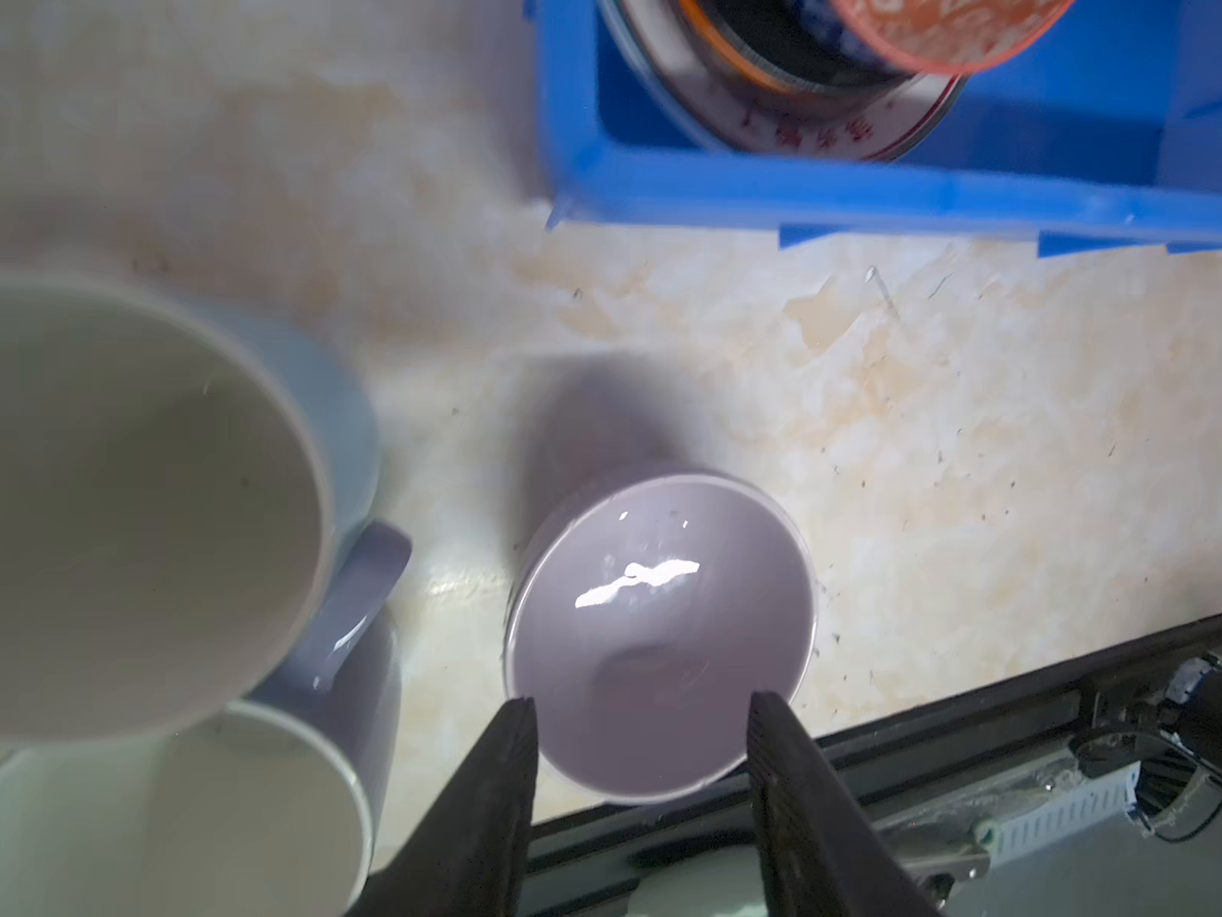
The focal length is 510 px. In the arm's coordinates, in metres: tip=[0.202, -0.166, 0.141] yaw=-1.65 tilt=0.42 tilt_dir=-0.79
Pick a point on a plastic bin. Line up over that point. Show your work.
Plastic bin: at (1172, 125)
Where the gripper would land: (543, 519)
Offset right in the image ~ 0.346 m
Offset up in the image ~ 0.180 m
Image right, in the arm's axes = (cos(yaw), sin(yaw)) = (cos(-1.65), sin(-1.65)) = (-0.079, -0.997)
Image up, in the arm's axes = (-sin(yaw), cos(yaw)) = (0.997, -0.079)
Move = offset right * image right + offset up * image up = 0.346 * (-0.079, -0.997) + 0.180 * (0.997, -0.079) = (0.152, -0.359) m
New position = tip + move = (0.202, -0.166) + (0.152, -0.359) = (0.354, -0.525) m
Distance to move = sqrt(0.152**2 + (-0.359)**2) = 0.390 m
Lined up to begin with (within 0.02 m)? 0.390 >= 0.02, so no
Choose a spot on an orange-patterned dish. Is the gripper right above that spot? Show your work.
Orange-patterned dish: at (932, 36)
Where the gripper would land: (543, 519)
Offset right in the image ~ 0.108 m
Offset up in the image ~ 0.151 m
Image right, in the arm's axes = (cos(yaw), sin(yaw)) = (cos(-1.65), sin(-1.65)) = (-0.079, -0.997)
Image up, in the arm's axes = (-sin(yaw), cos(yaw)) = (0.997, -0.079)
Move = offset right * image right + offset up * image up = 0.108 * (-0.079, -0.997) + 0.151 * (0.997, -0.079) = (0.142, -0.120) m
New position = tip + move = (0.202, -0.166) + (0.142, -0.120) = (0.344, -0.286) m
Distance to move = sqrt(0.142**2 + (-0.120)**2) = 0.186 m
Lined up (within 0.02 m)? 0.186 >= 0.02, so no
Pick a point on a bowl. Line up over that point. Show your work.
Bowl: at (663, 609)
Where the gripper would land: (543, 519)
Offset right in the image ~ 0.050 m
Offset up in the image ~ -0.040 m
Image right, in the arm's axes = (cos(yaw), sin(yaw)) = (cos(-1.65), sin(-1.65)) = (-0.079, -0.997)
Image up, in the arm's axes = (-sin(yaw), cos(yaw)) = (0.997, -0.079)
Move = offset right * image right + offset up * image up = 0.050 * (-0.079, -0.997) + (-0.040) * (0.997, -0.079) = (-0.044, -0.047) m
New position = tip + move = (0.202, -0.166) + (-0.044, -0.047) = (0.158, -0.213) m
Distance to move = sqrt((-0.044)**2 + (-0.047)**2) = 0.064 m
Lined up to begin with (within 0.02 m)? 0.064 >= 0.02, so no
